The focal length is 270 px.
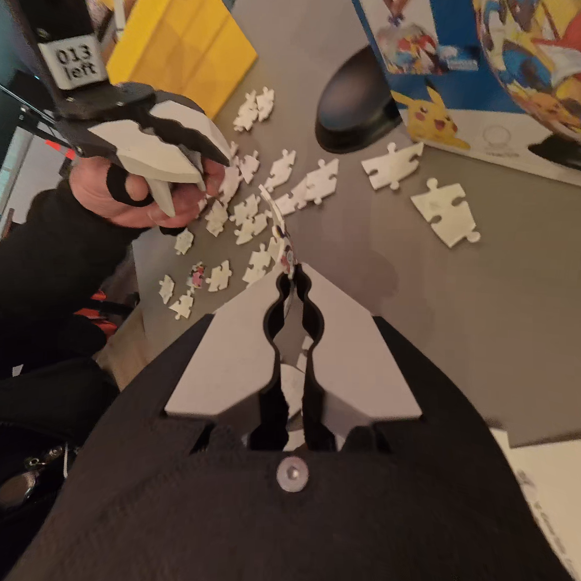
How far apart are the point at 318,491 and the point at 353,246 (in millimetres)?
156

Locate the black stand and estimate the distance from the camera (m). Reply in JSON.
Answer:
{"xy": [352, 112], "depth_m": 0.197}

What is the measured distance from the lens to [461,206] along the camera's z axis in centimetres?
14.4

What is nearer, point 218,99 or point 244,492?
point 244,492

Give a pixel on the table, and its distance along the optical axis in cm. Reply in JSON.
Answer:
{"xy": [384, 259], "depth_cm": 16.7}

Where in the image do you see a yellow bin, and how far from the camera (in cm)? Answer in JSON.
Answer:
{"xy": [181, 37], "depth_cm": 29.4}

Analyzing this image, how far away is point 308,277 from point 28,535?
0.29m

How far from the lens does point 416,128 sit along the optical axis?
15.8 centimetres

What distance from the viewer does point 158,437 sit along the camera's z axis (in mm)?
59

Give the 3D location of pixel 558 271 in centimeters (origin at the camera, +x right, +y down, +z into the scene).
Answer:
(11.7, -0.8, 11.5)

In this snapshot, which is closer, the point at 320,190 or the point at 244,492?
the point at 244,492

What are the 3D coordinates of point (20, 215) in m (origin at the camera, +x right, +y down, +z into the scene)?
(-3.531, -0.982, 3.509)

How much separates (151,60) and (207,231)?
0.20 meters

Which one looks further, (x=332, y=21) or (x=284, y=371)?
(x=332, y=21)

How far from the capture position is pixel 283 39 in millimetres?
311

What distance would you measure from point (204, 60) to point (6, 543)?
1.589 ft

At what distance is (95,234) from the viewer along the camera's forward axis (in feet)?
0.96

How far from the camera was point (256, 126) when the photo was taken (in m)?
0.30

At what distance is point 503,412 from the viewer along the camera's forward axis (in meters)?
0.12

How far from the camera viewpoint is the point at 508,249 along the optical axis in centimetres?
12.8
